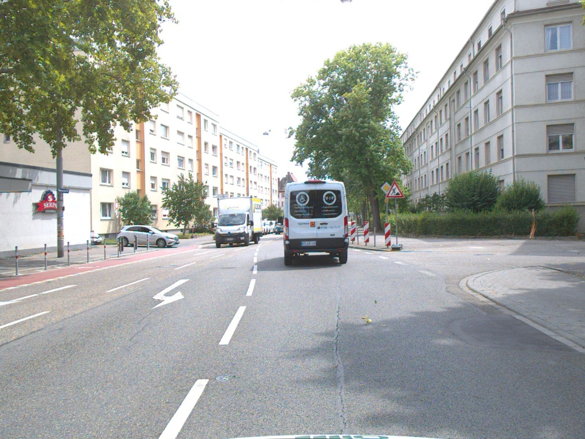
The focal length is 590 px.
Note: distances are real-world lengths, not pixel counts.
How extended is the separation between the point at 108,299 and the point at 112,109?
1974cm

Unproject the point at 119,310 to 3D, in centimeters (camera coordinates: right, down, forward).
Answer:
(-287, 144, 990)

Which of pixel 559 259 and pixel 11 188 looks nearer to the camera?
pixel 559 259

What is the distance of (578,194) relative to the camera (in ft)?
118

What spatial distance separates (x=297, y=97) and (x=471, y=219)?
2497 cm

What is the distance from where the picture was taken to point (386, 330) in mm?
7968

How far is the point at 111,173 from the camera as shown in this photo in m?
51.8

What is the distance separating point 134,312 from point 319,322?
319 centimetres

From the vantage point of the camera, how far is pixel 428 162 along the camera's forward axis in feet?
255

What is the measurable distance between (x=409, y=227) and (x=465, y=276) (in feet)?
86.3

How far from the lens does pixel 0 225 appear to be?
94.2ft

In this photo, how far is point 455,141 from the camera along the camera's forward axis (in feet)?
197

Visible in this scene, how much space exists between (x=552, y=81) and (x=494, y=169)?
8018mm

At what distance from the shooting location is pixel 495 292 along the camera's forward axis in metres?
11.3

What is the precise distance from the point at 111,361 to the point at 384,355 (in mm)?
2985

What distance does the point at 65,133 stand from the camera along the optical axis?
26.7 m

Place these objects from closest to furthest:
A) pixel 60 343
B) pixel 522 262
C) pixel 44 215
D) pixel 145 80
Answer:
pixel 60 343 → pixel 522 262 → pixel 145 80 → pixel 44 215

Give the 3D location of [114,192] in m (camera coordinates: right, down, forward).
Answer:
(-15.47, -2.23, 51.95)

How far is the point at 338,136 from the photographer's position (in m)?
54.4

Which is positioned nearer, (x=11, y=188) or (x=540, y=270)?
(x=540, y=270)

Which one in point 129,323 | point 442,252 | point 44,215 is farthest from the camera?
point 44,215

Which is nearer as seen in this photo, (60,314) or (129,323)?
(129,323)

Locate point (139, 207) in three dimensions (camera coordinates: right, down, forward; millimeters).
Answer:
(-13315, -1003, 51780)
